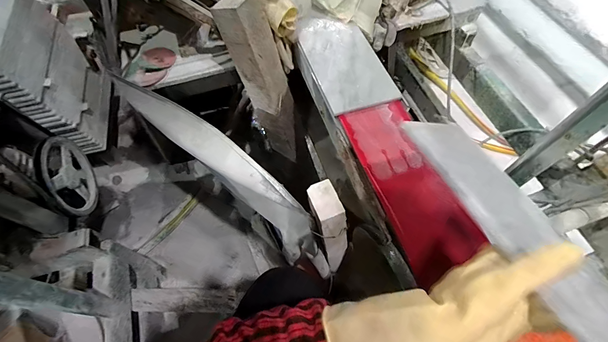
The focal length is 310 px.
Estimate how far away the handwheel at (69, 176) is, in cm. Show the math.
Edge pixels: (41, 142), (91, 213)
Physical size ≈ 21.0 cm
Apparent size = √((91 − 41)² + (213 − 142)²) = 87 px
Depth = focal length × physical size / apparent size = 310 × 21.0 / 87 = 74.8 cm
